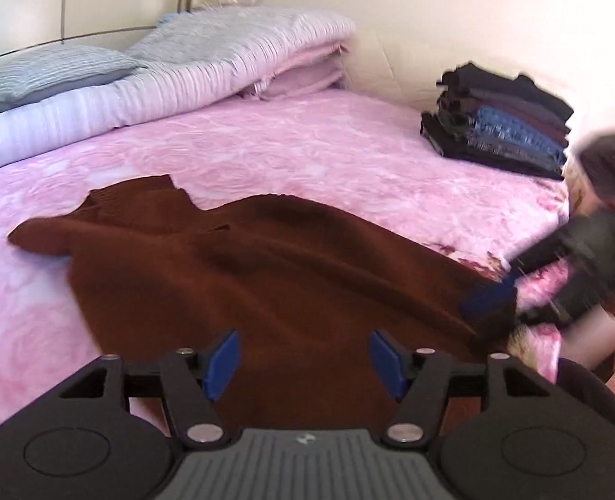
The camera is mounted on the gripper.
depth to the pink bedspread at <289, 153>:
0.58 meters
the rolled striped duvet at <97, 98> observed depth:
0.54 meters
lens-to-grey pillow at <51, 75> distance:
0.48 meters
